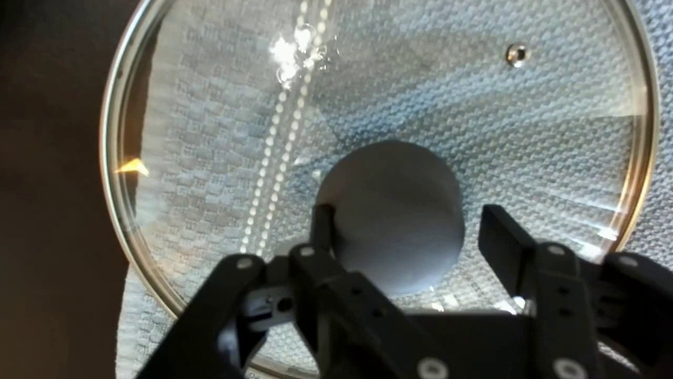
Input: When you look at this photo, can you tell me which of the two, the point at (221, 220) or the point at (394, 54), is positioned farther away from the camera that took it?
Output: the point at (221, 220)
Input: When you look at this photo, can you tell me which of the two, the point at (179, 360) or the point at (390, 52), is positioned farther away from the camera that took it?
Output: the point at (390, 52)
Input: When you look at this photo, can you tell me which of the two, the point at (551, 148) or the point at (417, 208), is positioned farther away from the camera that took it?
Output: the point at (551, 148)
Input: How far back from the lens is the point at (545, 21)? Roughly is fine.
Output: around 174 millimeters
Input: The point at (394, 54) and the point at (417, 208): distance? Roughly is fine.
Output: around 75 millimeters
Input: How far does the point at (221, 220) sit from the point at (390, 52)? Roughly is fine.
Output: around 121 millimeters
